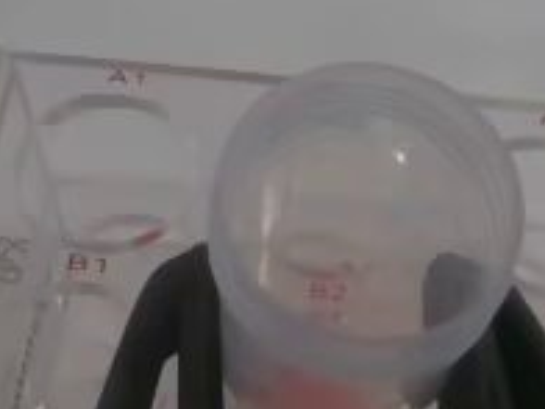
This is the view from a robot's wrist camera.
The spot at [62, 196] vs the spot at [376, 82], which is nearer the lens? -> the spot at [376, 82]
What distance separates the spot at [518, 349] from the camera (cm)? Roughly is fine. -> around 10 cm
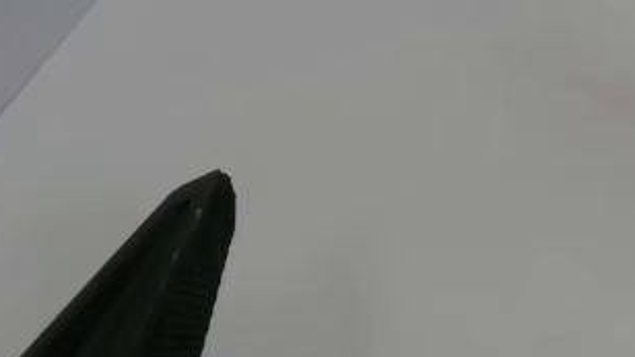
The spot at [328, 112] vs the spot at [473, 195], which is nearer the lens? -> the spot at [473, 195]
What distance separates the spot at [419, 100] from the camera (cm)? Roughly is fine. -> around 40 cm
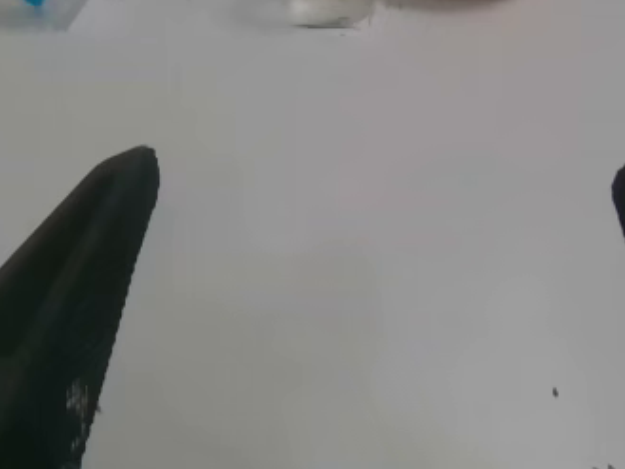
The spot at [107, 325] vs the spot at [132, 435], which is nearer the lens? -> the spot at [107, 325]
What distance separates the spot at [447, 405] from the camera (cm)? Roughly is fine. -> around 24 cm
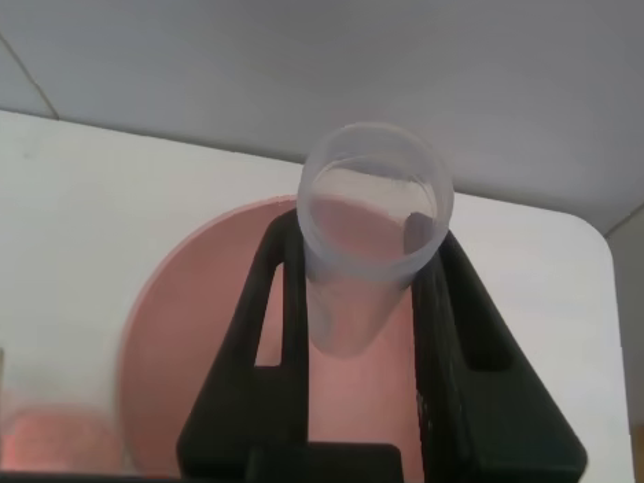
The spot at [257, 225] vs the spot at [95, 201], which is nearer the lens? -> the spot at [257, 225]
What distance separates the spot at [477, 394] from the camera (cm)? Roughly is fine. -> around 7 cm
